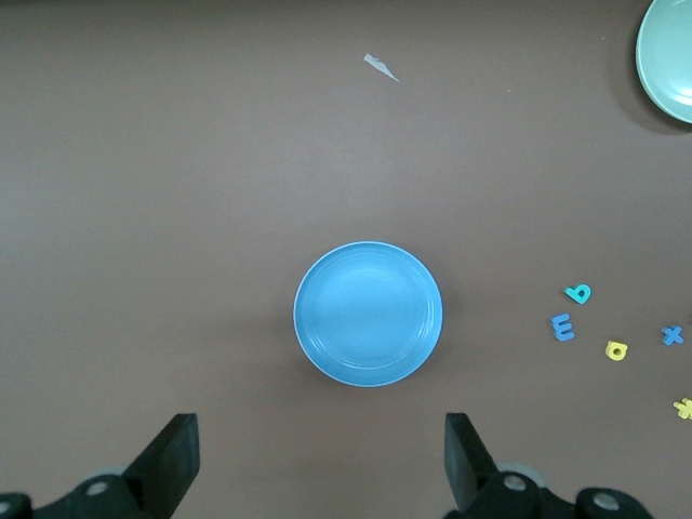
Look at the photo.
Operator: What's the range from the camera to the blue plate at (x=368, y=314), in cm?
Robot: It's 57.7cm away.
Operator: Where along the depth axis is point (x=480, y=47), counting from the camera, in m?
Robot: Estimated at 0.549m.
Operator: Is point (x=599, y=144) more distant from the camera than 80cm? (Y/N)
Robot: N
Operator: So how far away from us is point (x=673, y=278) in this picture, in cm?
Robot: Its depth is about 57.9cm.
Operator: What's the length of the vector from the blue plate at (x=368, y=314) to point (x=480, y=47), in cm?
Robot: Roughly 38.6cm in a straight line.
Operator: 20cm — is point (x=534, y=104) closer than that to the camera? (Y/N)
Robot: N
